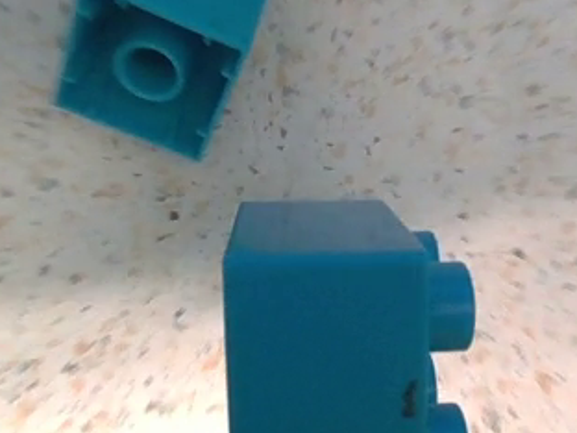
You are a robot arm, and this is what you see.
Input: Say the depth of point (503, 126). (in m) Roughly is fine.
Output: About 0.17 meters.
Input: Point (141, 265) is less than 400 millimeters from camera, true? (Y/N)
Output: Y.
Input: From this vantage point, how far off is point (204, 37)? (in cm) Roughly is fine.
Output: About 13 centimeters.
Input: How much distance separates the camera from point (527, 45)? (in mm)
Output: About 172 millimeters.
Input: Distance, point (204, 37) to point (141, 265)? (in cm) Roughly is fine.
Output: About 6 centimeters.
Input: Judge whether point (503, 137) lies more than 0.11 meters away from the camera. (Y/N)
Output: Y.
